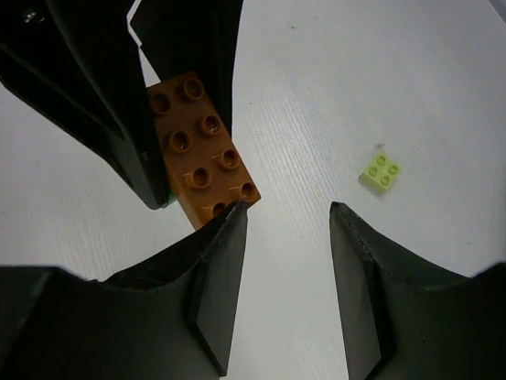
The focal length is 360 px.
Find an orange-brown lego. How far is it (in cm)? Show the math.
Position in the image: (209, 178)
Opposite edges: (165, 164), (227, 132)
Span in pixels = √((227 - 165)² + (164 - 132)²) = 70 px
Real span ≈ 2.9 cm
Distance from the camera = focal length × real span / span in pixels = 360 × 2.9 / 70 = 14.9 cm
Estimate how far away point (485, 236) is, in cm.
39.0
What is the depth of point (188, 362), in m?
0.074
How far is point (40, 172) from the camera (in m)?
0.375
